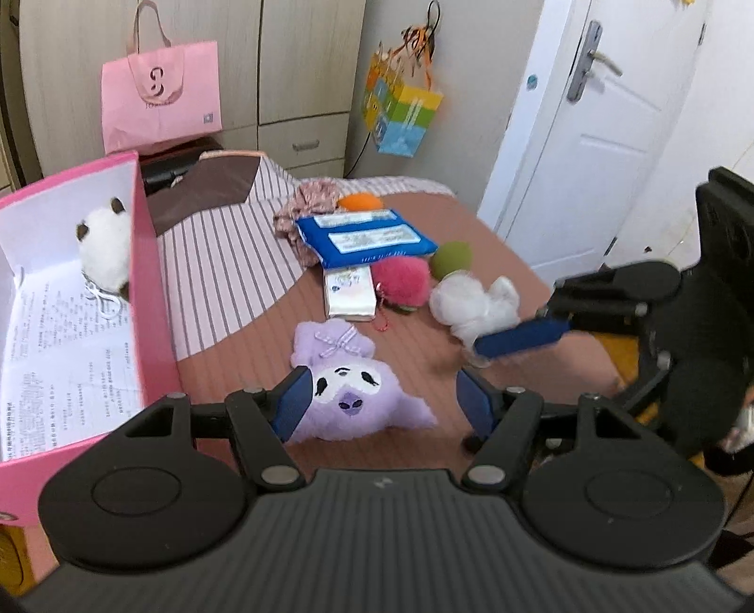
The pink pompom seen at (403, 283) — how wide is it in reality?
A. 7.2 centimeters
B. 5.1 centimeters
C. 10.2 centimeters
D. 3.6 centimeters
B
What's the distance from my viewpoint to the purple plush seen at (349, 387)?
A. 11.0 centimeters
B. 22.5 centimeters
B
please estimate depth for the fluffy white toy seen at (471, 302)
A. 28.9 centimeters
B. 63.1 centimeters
A
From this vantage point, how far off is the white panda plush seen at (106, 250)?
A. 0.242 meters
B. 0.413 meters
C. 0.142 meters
A
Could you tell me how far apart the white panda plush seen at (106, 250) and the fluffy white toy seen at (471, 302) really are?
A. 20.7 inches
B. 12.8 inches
B
